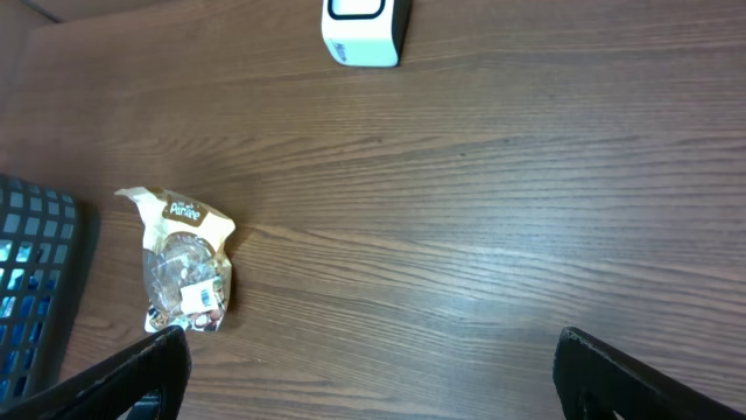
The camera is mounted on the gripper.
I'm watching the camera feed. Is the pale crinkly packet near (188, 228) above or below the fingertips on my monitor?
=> above
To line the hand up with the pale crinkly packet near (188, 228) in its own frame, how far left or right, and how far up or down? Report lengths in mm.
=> 219 mm to the left, 137 mm down
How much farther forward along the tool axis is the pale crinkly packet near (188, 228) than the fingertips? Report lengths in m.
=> ~0.327 m
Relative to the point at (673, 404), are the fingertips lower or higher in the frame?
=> higher
